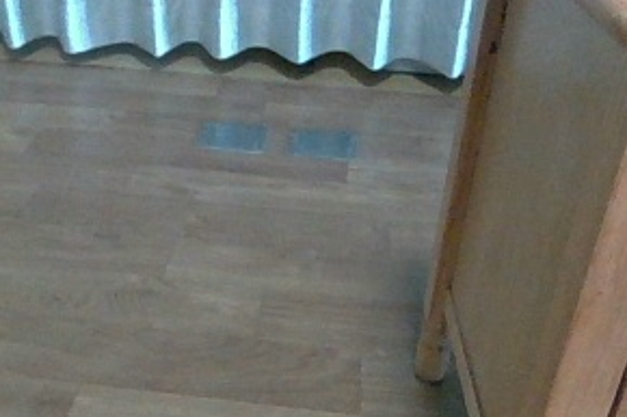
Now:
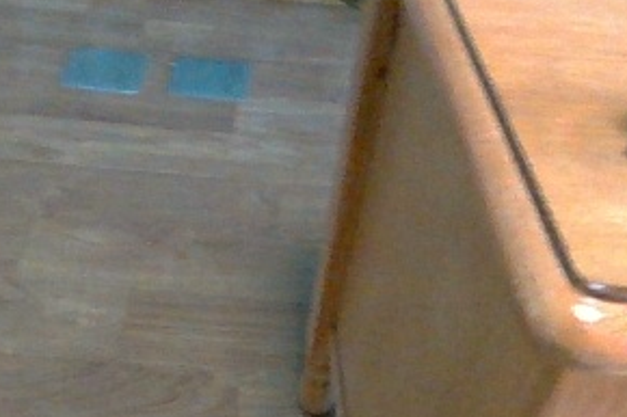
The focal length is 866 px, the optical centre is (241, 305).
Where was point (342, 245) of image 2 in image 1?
[460, 205]
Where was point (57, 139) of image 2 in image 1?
[195, 183]
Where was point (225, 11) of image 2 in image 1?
[334, 98]
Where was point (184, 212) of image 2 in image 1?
[308, 237]
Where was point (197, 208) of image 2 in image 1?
[319, 234]
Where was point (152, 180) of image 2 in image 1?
[279, 214]
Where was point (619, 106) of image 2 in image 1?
out of view
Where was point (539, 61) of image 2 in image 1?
out of view
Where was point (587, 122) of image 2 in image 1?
out of view
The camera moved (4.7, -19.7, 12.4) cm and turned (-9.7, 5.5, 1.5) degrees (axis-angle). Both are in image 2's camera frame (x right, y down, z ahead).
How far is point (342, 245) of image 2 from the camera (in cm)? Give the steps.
In image 1: (460, 205)
Lens distortion: small
Without the rotation = (460, 205) rotated by (9.7, -5.5, -1.5) degrees = (375, 51)
Shift in y = 51 - 245 = -194 px
Pixels from centre = 51 - 305 = -254 px
Depth = (focal length * move down - pixels from centre * move ahead) / shift = (866 * (-19.7) - (-254) * 12.4) / (-194) = (-17060.2 - (-3149.6)) / (-194) = -13910.6 / (-194) = 71.7 cm
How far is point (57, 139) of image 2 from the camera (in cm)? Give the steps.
In image 1: (195, 183)
Lens distortion: small
Without the rotation = (195, 183) rotated by (9.7, -5.5, -1.5) degrees = (102, 29)
Shift in y = 29 - 139 = -110 px
Pixels from centre = 29 - 305 = -276 px
Depth = (focal length * move down - pixels from centre * move ahead) / shift = (866 * (-19.7) - (-276) * 12.4) / (-110) = (-17060.2 - (-3422.4)) / (-110) = -13637.8 / (-110) = 124.0 cm
